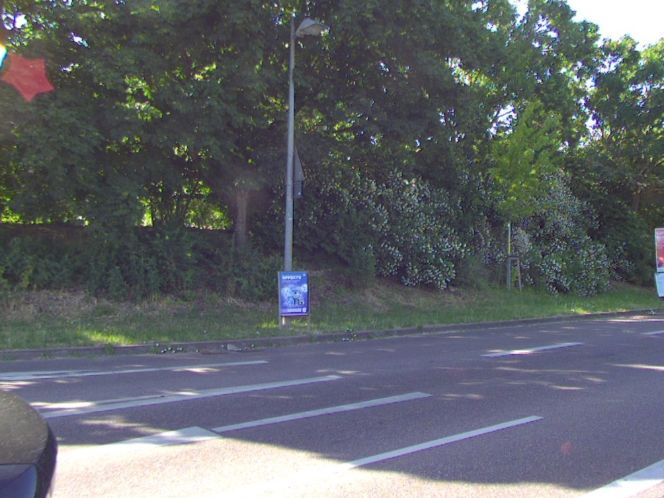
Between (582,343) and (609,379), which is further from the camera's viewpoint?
(582,343)

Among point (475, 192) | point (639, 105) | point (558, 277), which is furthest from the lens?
point (639, 105)

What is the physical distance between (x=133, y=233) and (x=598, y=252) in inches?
770

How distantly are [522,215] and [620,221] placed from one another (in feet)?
24.6

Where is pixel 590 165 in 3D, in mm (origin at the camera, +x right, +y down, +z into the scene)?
(11853, -3676, 30918)

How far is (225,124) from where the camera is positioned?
537 inches

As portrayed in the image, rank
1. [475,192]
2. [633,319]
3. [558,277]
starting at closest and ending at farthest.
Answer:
[633,319]
[558,277]
[475,192]

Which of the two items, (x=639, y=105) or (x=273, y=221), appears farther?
(x=639, y=105)

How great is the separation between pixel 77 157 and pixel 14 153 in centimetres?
124

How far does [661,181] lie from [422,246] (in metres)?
19.5

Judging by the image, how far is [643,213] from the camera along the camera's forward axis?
30672 millimetres

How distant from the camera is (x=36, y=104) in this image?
11662 millimetres

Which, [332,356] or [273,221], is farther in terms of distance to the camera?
[273,221]

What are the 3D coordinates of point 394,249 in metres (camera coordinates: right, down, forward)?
(1.90, 0.03, 20.14)

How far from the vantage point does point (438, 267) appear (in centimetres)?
2066

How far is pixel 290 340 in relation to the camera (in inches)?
493

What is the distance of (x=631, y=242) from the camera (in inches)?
1178

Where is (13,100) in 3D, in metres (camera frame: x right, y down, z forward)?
(-5.64, -2.53, 11.40)

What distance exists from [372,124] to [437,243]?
7.35 m

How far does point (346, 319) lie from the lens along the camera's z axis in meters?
14.8

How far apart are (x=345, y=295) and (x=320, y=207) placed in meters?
3.08

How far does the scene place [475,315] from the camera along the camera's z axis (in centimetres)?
1675

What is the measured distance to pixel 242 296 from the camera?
621 inches
